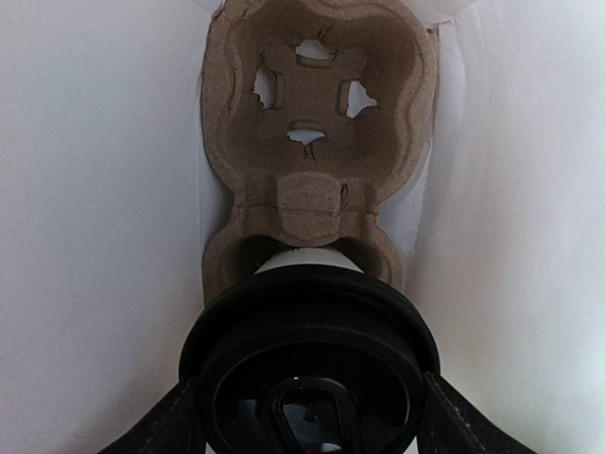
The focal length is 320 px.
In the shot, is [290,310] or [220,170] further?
[220,170]

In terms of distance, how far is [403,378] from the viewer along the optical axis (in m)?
0.075

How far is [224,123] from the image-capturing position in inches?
4.87

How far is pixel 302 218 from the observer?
0.132 m

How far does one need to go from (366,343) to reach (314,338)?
1.3cm

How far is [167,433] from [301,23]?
0.157m

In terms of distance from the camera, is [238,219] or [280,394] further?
[238,219]

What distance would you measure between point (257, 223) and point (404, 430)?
0.098 metres

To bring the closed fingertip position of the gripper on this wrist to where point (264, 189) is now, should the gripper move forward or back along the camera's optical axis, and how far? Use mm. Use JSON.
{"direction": "forward", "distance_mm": 43}

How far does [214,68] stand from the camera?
11.4 centimetres

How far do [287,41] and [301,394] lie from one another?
5.56 inches

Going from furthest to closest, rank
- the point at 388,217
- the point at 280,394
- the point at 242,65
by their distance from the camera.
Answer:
the point at 388,217
the point at 242,65
the point at 280,394

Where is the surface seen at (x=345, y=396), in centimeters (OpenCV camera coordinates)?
(1.0, 4.5, 7.5)

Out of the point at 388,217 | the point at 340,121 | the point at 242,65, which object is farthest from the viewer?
the point at 388,217

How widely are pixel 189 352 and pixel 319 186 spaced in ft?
0.261

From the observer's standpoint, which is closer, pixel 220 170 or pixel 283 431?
pixel 283 431

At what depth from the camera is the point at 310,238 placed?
0.444ft

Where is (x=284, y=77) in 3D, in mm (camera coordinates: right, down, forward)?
(-11, -69, 140)

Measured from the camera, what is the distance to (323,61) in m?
0.141

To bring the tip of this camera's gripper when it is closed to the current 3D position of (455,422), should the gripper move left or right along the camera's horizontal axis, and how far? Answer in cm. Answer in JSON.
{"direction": "right", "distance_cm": 3.6}

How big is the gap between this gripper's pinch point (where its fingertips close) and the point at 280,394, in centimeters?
2.2

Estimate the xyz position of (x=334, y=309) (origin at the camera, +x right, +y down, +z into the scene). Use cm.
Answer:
(0.7, 2.2, 8.0)

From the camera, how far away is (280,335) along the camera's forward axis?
72 millimetres

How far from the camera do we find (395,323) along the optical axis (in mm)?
87

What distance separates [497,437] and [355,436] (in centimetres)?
3.9

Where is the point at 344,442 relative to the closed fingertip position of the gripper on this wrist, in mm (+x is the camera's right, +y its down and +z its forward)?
(9, 7, -16)

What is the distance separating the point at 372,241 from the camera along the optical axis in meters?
0.144
